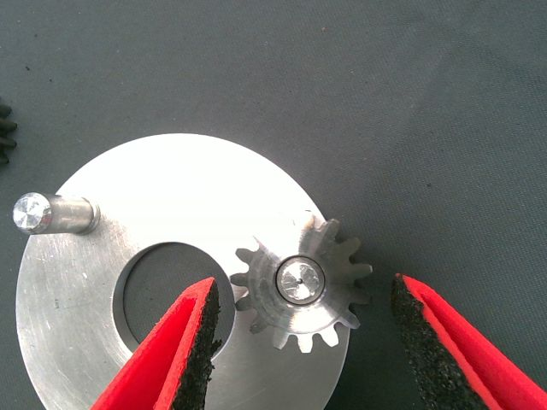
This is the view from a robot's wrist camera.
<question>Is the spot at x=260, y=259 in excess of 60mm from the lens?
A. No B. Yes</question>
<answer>B.</answer>
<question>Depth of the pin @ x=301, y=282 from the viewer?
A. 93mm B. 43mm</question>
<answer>A.</answer>
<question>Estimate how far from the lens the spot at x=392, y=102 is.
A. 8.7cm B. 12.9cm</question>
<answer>B.</answer>
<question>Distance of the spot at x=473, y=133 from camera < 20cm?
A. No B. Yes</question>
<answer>B.</answer>
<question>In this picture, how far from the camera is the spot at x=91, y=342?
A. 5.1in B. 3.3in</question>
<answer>A.</answer>
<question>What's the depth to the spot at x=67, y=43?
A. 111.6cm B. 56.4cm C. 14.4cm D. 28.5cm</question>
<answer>C.</answer>
